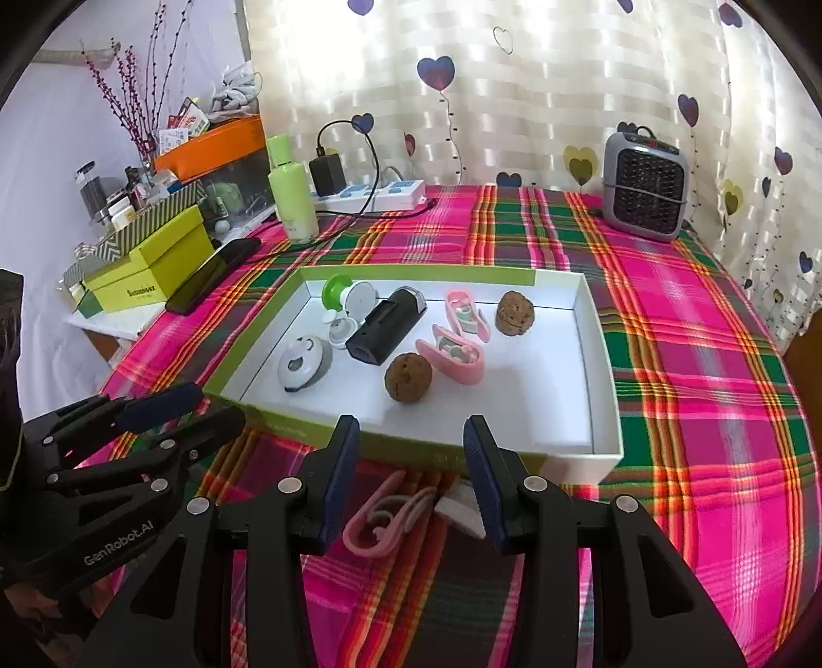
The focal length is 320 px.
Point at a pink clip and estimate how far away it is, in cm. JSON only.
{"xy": [458, 358], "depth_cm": 19.9}
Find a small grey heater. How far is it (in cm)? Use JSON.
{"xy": [646, 172], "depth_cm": 25.0}
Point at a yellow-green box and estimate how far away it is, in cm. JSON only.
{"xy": [147, 277], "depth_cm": 33.7}
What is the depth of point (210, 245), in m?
0.451
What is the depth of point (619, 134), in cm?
24.9
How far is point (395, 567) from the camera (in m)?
0.123
